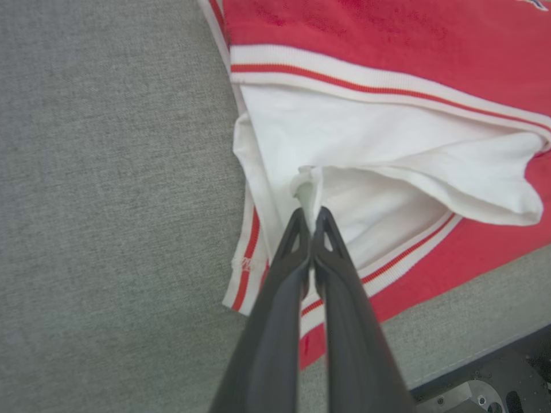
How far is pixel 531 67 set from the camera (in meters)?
0.151

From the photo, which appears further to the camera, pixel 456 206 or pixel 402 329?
pixel 402 329

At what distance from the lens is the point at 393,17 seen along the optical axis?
0.143 m

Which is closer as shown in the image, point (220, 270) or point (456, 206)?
point (456, 206)

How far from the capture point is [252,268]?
139mm

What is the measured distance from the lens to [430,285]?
14.6cm

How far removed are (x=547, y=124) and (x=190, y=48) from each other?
20.1 cm

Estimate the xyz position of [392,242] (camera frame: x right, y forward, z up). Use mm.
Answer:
(62, 145, -19)

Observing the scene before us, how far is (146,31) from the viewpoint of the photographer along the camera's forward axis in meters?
0.143

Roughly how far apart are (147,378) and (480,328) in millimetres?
191

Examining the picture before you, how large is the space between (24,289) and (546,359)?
0.609 metres

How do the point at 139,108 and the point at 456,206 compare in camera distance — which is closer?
the point at 456,206

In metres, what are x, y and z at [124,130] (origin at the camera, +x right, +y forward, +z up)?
(-0.072, 0.139, 0.037)

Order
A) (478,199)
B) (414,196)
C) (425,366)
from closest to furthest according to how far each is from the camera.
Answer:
(478,199), (414,196), (425,366)

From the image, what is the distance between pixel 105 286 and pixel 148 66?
0.354 feet

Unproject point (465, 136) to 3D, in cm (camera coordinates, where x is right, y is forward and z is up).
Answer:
(10.3, 14.1, 3.8)

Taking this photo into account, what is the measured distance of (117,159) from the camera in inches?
5.45

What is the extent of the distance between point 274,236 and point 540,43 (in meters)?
0.206

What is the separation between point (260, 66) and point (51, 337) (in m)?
0.159

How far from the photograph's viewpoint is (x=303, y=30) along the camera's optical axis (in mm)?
136

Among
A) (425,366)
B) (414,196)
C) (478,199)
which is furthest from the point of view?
(425,366)

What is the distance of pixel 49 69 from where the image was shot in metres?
0.138

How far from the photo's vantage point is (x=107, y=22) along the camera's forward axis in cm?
14.2
